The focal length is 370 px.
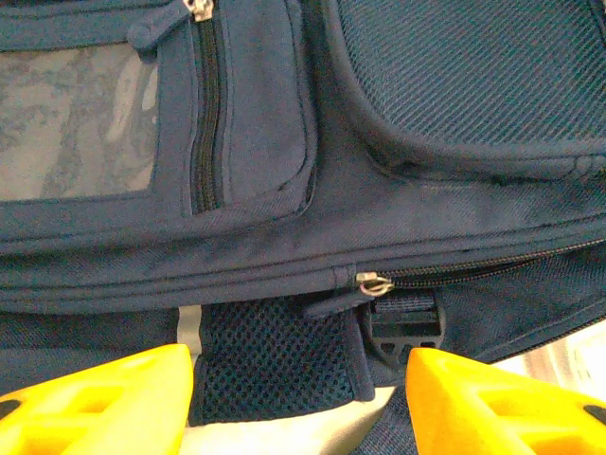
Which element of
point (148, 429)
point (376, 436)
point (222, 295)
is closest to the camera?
point (148, 429)

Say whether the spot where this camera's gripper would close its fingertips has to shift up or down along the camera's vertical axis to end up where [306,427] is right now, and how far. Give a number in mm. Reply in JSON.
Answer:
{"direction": "down", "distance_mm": 62}

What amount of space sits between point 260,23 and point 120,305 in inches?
5.46

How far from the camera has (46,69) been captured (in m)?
0.239

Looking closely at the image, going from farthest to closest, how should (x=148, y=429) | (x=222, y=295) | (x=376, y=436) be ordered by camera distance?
(x=376, y=436) > (x=222, y=295) > (x=148, y=429)

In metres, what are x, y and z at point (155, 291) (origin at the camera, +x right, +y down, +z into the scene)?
(-0.053, 0.023, 0.139)

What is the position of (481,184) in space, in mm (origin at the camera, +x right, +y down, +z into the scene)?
(67, -17, 135)

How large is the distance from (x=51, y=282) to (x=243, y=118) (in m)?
0.100

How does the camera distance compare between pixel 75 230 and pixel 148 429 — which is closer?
pixel 148 429

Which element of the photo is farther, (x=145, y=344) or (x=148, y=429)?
(x=145, y=344)

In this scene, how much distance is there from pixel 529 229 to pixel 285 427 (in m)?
0.140

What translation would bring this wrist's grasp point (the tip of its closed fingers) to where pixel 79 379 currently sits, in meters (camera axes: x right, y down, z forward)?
(-0.043, -0.005, -0.022)

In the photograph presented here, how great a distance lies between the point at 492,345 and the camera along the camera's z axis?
0.155 meters

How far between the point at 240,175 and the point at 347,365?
3.44 inches

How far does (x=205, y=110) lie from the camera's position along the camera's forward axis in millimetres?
163

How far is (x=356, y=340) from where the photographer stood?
153 millimetres

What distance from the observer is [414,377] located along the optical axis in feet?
0.296

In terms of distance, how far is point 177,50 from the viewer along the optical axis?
7.22 inches

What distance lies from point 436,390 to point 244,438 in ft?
0.438

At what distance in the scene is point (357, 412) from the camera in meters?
0.183

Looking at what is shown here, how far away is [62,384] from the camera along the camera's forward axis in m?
0.070

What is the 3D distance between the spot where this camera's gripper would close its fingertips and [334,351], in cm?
6.3

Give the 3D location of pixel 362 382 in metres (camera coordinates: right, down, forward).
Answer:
(0.026, 0.061, 0.148)

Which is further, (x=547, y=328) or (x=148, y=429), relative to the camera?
(x=547, y=328)

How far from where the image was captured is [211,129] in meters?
0.158

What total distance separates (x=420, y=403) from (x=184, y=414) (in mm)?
56

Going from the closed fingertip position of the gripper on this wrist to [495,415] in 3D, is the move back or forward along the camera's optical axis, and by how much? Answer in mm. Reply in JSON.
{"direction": "back", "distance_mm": 33}
